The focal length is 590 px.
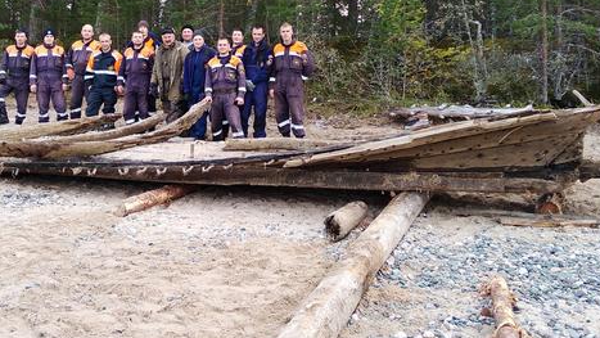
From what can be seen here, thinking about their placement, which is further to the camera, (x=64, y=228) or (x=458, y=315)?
(x=64, y=228)

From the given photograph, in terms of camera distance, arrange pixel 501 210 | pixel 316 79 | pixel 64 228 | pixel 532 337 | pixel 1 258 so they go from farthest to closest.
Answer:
1. pixel 316 79
2. pixel 501 210
3. pixel 64 228
4. pixel 1 258
5. pixel 532 337

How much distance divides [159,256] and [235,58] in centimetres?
573

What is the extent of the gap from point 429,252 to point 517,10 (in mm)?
12761

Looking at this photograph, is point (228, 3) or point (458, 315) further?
point (228, 3)

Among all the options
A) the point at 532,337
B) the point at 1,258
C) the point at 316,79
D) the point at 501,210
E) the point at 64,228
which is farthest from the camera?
the point at 316,79

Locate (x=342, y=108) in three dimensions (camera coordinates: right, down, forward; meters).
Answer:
(1.07, -1.58, 15.61)

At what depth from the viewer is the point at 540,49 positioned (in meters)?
15.2

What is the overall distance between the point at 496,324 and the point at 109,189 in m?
5.36

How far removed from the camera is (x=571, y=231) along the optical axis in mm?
5814

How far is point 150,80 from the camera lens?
37.0 feet

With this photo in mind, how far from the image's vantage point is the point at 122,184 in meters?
7.73

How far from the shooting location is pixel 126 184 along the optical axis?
768cm

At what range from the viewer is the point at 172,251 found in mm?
5066

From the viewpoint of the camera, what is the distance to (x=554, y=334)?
12.0 ft

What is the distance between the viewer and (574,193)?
7.55 meters

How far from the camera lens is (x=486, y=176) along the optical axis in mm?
6527

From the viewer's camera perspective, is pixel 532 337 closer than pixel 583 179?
Yes

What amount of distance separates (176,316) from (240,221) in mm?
2468

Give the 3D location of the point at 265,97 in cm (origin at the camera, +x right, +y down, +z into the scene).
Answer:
(-65, -132, 1077)

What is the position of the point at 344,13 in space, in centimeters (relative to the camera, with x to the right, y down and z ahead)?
(160, -570, 2184)

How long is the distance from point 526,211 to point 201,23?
12507 mm

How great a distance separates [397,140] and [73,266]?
10.9ft
